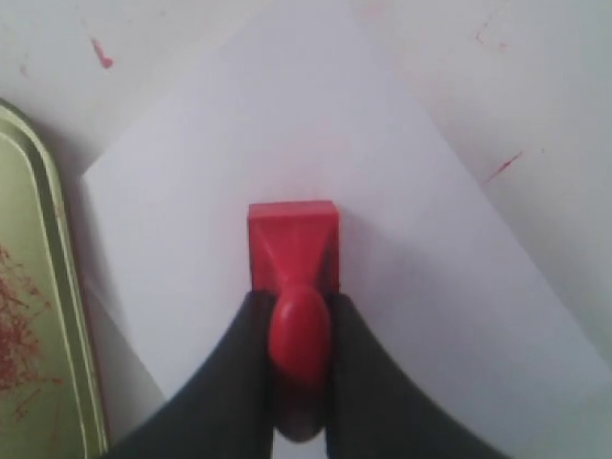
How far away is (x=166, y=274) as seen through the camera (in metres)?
0.161

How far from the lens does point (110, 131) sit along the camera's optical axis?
155 millimetres

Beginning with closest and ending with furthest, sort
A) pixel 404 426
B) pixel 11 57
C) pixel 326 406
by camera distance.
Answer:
pixel 404 426
pixel 326 406
pixel 11 57

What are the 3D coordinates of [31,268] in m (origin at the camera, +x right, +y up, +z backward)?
(-0.079, -0.011, -0.156)

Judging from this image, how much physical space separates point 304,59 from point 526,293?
0.321 feet

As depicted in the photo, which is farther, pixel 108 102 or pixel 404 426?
pixel 108 102

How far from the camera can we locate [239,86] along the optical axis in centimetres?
15.6

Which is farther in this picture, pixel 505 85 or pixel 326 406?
pixel 505 85

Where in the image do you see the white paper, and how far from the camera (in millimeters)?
(308, 140), 159 millimeters

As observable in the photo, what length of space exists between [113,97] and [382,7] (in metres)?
0.082

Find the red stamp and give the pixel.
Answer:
(294, 240)

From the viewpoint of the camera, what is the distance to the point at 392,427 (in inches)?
2.88

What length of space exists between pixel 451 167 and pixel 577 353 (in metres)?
0.071

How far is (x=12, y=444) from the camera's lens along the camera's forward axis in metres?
0.161

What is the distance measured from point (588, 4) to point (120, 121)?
143 mm

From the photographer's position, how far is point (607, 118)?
0.550 feet

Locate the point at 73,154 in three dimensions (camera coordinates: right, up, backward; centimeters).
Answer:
(-6.7, 2.1, -15.5)

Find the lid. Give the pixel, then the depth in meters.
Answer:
(0, 294), 0.156 meters

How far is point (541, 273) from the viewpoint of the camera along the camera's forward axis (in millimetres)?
170

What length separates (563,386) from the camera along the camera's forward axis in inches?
6.87
